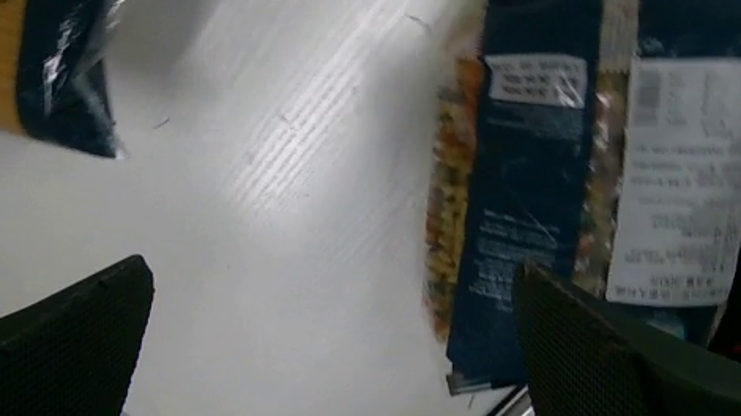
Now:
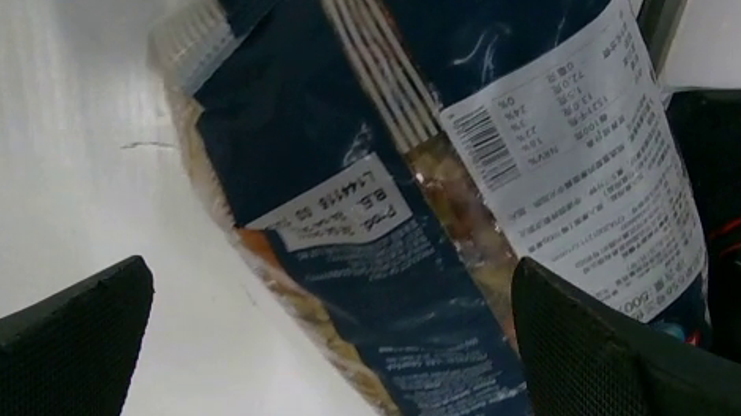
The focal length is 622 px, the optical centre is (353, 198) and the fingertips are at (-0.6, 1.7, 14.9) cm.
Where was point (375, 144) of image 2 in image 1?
[589, 55]
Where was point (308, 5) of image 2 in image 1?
out of view
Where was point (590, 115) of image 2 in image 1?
[716, 115]
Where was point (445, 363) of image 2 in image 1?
[524, 241]
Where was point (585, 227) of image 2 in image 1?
[672, 191]
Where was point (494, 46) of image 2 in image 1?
[686, 40]
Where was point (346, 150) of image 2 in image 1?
[573, 46]
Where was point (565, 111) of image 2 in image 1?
[704, 101]
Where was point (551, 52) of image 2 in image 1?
[715, 61]
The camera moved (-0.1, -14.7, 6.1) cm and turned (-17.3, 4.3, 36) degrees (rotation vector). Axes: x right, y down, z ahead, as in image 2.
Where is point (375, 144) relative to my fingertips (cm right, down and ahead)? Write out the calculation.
In image 1: (589, 55)
Lens distortion: small
Corrected for the turn = (589, 55) rotated by (17.3, -4.3, -36) degrees = (364, -267)
Parallax in y = -267 - 144 = -411 px
Pixels from centre = -267 - 198 = -465 px
Depth = (focal length * move down - pixels from centre * move ahead) / parallax = (622 * (-14.7) - (-465) * 6.1) / (-411) = (-9143.4 - (-2836.5)) / (-411) = -6306.9 / (-411) = 15.3 cm
Right of the camera = (x - centre x) * depth / focal length = (375 - 353) * 15.3 / 622 = 0.5 cm
Down from the camera = (y - centre y) * depth / focal length = (144 - 198) * 15.3 / 622 = -1.3 cm
From the fingertips = (right, down, depth) - fingertips = (0.5, -1.3, 15.3) - (-0.6, 1.7, 14.9) = (1.1, -3.0, 0.4) cm
Between the fingers? no
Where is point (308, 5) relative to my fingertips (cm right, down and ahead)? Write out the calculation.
In image 1: out of view, so can't triangulate
Depth ~ 15.3 cm
Right of the camera = (x - centre x) * depth / focal length = (308 - 353) * 15.3 / 622 = -1.1 cm
Down from the camera = (y - centre y) * depth / focal length = (5 - 198) * 15.3 / 622 = -4.7 cm
From the fingertips = (right, down, depth) - fingertips = (-1.1, -4.7, 15.3) - (-0.6, 1.7, 14.9) = (-0.5, -6.4, 0.4) cm
Between the fingers? no
